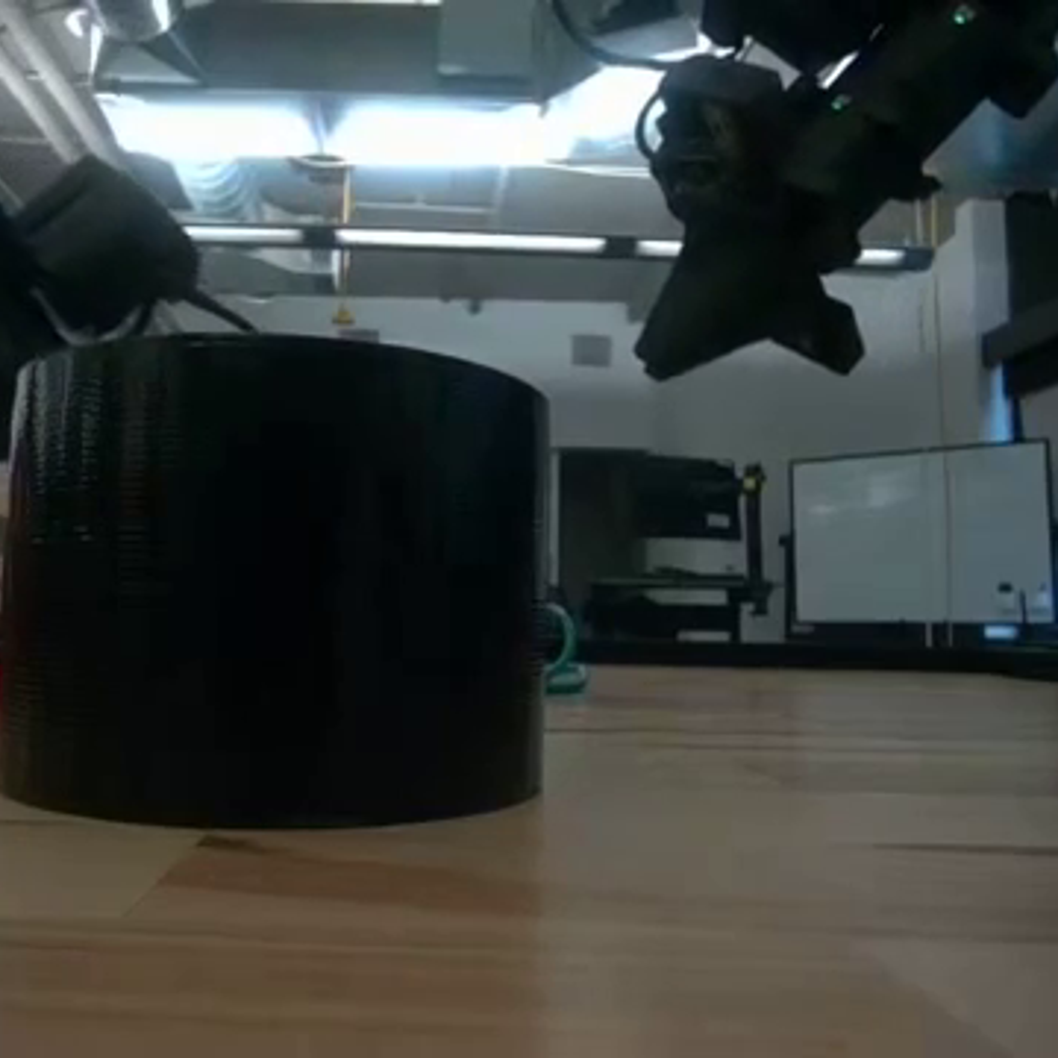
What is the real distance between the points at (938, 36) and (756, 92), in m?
0.121
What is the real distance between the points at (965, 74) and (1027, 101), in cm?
4.3
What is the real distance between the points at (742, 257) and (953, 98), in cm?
11.7
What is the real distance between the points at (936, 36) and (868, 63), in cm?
2.7
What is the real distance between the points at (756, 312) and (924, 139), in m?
0.099
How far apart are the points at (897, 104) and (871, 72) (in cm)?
2.0
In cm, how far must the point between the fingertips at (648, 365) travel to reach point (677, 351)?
1.6
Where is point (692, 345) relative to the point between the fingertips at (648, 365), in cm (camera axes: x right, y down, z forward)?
2.1, -1.0, 0.0
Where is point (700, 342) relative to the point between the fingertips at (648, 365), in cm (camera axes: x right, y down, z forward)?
2.5, -1.1, -0.1
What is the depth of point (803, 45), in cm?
44.5
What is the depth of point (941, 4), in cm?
41.7
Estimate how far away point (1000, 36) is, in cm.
41.5
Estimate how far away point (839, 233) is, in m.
0.426
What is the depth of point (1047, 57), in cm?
41.5
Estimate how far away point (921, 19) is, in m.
0.420
